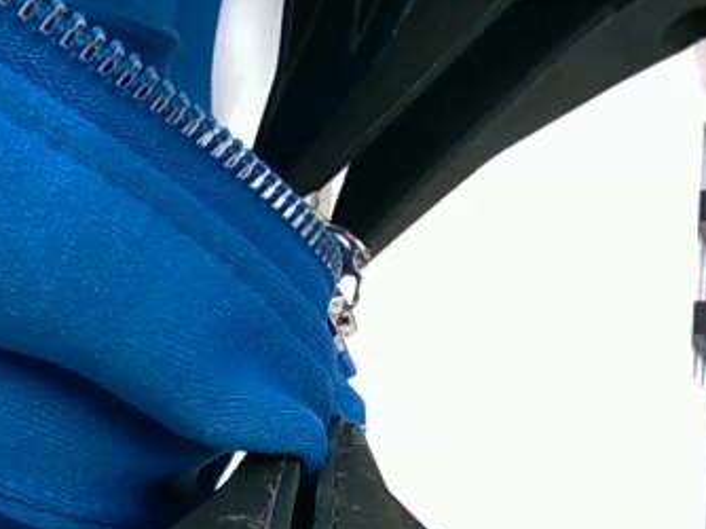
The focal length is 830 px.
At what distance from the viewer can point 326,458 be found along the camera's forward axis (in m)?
0.12

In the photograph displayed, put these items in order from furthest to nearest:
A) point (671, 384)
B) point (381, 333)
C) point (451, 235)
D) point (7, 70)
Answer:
point (671, 384) > point (451, 235) > point (381, 333) > point (7, 70)

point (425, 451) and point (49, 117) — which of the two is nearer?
point (49, 117)

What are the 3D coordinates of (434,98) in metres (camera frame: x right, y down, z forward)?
(0.015, -0.030, 0.152)

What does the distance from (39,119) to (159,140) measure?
15mm

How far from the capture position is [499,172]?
0.40 metres

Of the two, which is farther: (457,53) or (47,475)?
(457,53)

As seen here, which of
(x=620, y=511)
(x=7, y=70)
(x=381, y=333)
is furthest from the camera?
(x=620, y=511)

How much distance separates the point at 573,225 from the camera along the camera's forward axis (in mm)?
485

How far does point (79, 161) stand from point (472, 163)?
78 mm

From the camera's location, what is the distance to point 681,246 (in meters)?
0.69

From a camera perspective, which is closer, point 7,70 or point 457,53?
point 7,70

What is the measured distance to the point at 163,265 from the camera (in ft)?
0.33

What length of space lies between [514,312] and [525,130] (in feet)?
0.89

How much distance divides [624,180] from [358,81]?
46.5 cm

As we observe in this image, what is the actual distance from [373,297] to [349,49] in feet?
0.56

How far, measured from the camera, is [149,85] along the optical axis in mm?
99

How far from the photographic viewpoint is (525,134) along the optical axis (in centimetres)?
14.9

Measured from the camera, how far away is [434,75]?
141 millimetres

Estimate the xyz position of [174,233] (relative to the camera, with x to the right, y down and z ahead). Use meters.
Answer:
(-0.022, -0.004, 0.102)

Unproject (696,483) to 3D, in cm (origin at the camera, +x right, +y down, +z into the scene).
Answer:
(29.9, 19.0, 70.3)

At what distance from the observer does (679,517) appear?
2.144 feet

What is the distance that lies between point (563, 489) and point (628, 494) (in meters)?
0.12
